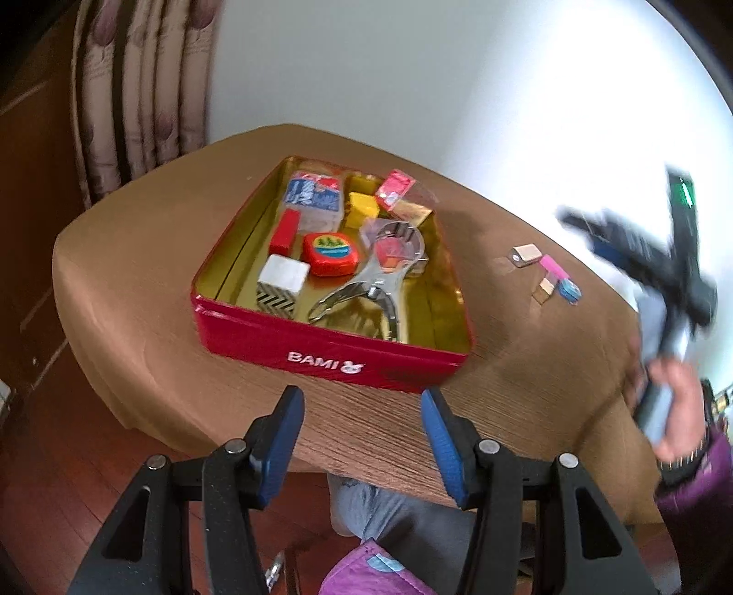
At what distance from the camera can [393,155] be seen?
0.551 m

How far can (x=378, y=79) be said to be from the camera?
0.457 metres

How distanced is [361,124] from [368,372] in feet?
1.983

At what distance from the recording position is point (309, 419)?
17.7 cm

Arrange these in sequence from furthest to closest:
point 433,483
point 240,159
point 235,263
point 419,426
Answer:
point 240,159
point 235,263
point 419,426
point 433,483

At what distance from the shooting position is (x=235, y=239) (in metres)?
0.218

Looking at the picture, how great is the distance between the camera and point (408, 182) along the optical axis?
28.1cm

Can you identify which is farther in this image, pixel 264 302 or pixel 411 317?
pixel 411 317

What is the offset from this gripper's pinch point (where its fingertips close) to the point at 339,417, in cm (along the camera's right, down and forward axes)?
(-1.6, 3.6, 5.3)

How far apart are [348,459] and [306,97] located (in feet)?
2.422

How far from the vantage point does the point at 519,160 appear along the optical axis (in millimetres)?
475

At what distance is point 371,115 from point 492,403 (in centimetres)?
62.2

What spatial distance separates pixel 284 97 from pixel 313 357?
0.711 m

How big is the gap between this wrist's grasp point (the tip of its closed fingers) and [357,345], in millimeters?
35

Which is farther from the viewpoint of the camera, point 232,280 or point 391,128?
point 391,128

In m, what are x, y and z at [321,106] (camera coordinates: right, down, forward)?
(-0.100, -0.503, 0.541)

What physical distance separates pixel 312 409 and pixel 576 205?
67.9 centimetres

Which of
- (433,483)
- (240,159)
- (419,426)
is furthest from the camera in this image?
(240,159)

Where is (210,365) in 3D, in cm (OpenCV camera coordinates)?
(-10.9, 3.7, 17.9)

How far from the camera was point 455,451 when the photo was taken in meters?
0.075

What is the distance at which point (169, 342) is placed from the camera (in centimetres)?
17.8

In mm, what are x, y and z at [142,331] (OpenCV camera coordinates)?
(-177, 14, 175)

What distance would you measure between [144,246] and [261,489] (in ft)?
0.933

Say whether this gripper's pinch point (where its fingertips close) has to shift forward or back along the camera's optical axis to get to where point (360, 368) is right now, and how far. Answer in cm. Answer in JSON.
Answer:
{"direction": "forward", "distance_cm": 5.2}

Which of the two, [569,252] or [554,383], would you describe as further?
[569,252]

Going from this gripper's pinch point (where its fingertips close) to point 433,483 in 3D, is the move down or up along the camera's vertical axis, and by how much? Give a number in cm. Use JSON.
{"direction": "down", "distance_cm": 8.5}

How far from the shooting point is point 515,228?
48.9 centimetres
